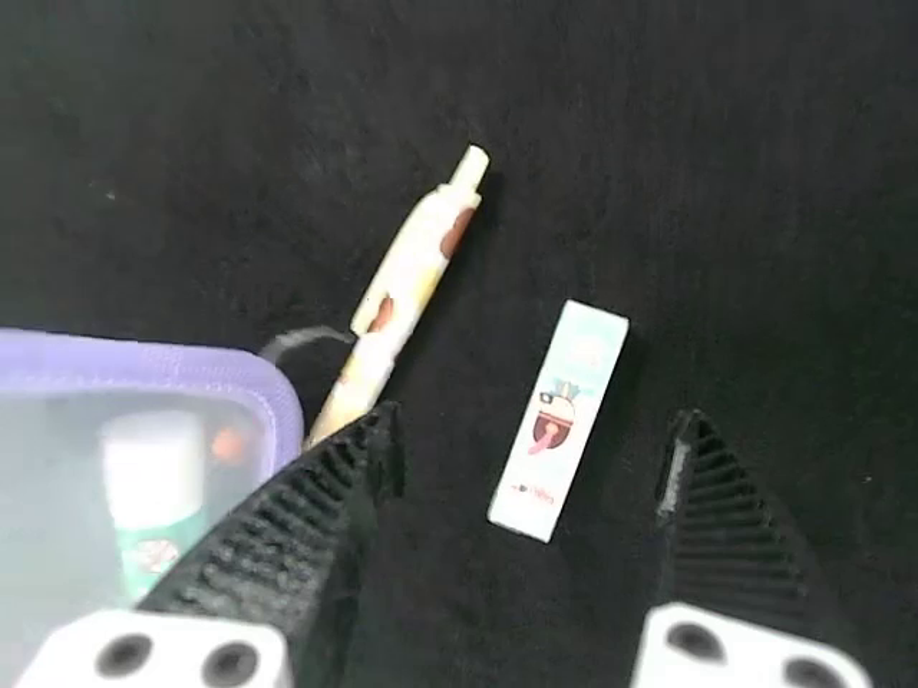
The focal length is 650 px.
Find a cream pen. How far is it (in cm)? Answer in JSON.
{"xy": [409, 273], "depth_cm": 19.1}
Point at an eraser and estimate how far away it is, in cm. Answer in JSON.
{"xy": [588, 340], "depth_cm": 18.1}
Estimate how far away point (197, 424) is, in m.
0.214
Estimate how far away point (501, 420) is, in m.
0.194
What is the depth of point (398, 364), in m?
0.200
